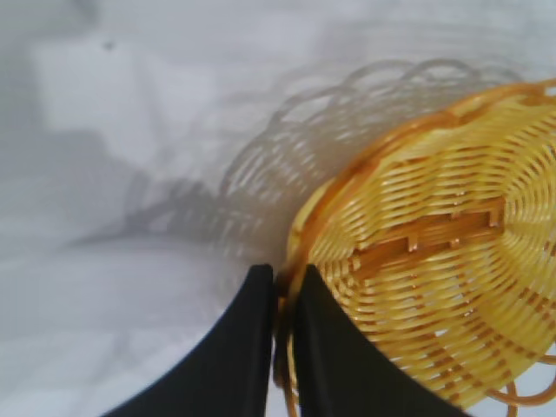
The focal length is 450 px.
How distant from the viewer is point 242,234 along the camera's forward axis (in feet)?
0.48

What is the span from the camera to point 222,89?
0.13m

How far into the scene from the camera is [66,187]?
11.7cm

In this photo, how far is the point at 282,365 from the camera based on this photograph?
0.11 m

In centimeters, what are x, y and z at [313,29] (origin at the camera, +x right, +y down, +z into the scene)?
(0.9, -5.1, 13.7)

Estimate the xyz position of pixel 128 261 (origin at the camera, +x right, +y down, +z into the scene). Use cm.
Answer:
(-4.5, 1.8, 13.0)

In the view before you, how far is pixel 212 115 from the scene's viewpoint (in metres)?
0.13

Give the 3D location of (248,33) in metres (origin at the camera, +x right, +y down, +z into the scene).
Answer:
(-0.010, -0.046, 0.128)

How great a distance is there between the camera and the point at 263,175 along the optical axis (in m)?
0.14

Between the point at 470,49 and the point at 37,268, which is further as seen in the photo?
the point at 470,49

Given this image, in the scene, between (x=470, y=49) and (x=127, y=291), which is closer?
(x=127, y=291)

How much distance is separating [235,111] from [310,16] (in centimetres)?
3.7

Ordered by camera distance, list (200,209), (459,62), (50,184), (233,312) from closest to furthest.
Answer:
(233,312), (50,184), (200,209), (459,62)

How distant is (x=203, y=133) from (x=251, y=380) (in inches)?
3.05

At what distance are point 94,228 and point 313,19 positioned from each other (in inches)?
3.45

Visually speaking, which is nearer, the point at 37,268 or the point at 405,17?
the point at 37,268

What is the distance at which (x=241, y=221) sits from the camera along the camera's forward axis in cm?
14.4

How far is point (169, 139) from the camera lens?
0.13 m

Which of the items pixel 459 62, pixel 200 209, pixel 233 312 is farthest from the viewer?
pixel 459 62

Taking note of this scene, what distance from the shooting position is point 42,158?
11.2cm

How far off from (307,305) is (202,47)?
74 millimetres

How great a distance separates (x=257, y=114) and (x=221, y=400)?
0.295 ft

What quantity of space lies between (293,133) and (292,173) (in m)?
0.01
